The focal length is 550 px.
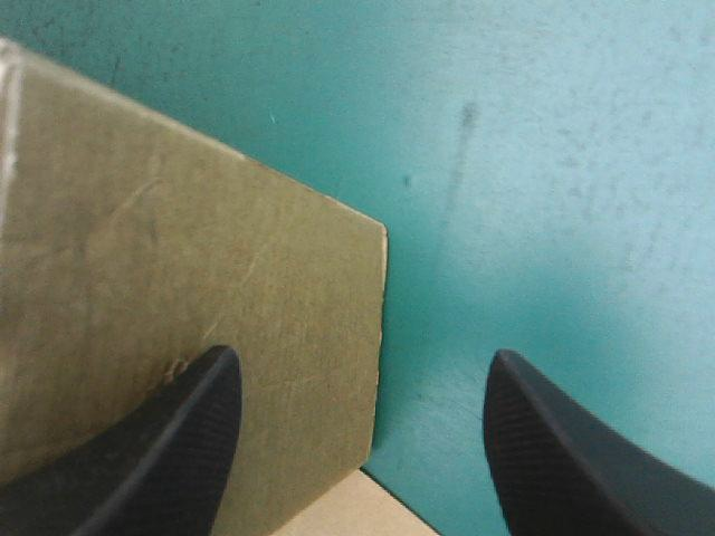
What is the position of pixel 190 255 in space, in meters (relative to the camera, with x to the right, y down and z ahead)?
(-0.035, 0.003, 0.117)

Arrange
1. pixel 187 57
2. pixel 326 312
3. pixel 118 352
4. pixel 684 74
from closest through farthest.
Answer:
pixel 118 352
pixel 326 312
pixel 684 74
pixel 187 57

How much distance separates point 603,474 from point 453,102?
18.9 centimetres

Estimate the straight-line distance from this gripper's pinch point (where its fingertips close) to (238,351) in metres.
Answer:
0.03

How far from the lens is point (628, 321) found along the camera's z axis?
21.4 centimetres

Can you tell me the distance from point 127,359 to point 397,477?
17.2 cm

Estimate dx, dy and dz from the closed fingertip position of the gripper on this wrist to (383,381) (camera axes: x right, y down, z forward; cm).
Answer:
(1.1, 3.0, 12.4)

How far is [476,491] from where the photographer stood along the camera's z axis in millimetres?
230

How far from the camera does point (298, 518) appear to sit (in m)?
0.26

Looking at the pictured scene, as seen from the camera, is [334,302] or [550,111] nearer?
[334,302]

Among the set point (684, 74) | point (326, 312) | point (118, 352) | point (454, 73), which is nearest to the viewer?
point (118, 352)

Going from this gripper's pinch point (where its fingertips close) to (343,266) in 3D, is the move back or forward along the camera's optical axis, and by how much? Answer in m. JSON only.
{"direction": "forward", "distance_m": 0.076}

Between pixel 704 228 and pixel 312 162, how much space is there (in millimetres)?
162

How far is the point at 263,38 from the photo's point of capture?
27.0 cm

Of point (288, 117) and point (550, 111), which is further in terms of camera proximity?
point (288, 117)

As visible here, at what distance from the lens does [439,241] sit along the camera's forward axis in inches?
9.44

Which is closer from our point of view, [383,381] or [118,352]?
[118,352]

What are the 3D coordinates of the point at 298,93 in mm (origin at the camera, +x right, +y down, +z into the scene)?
(-27, -71, 264)

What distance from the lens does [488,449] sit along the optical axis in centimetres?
11.7

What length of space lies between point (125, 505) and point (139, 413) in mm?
25

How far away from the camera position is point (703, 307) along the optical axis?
20.6 centimetres

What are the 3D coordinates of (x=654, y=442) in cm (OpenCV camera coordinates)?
(11.2, 7.6, 20.9)

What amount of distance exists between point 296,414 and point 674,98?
7.10 inches

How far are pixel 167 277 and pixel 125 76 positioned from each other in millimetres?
226

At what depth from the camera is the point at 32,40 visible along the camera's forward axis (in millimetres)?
319

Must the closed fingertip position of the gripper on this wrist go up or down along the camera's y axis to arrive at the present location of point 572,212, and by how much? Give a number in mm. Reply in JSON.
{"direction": "up", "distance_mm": 44}

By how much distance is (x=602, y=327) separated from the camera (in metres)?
0.22
